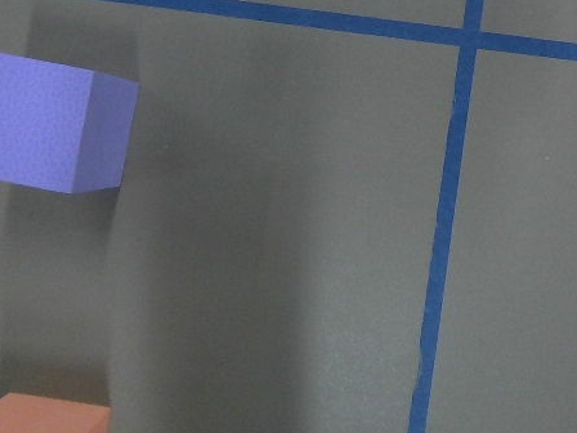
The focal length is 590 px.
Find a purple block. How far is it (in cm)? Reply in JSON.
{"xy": [44, 124], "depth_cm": 28.3}
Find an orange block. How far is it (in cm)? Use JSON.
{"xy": [21, 423], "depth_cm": 31.3}
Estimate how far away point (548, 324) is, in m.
0.341
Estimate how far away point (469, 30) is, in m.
0.340
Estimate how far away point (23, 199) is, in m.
0.343
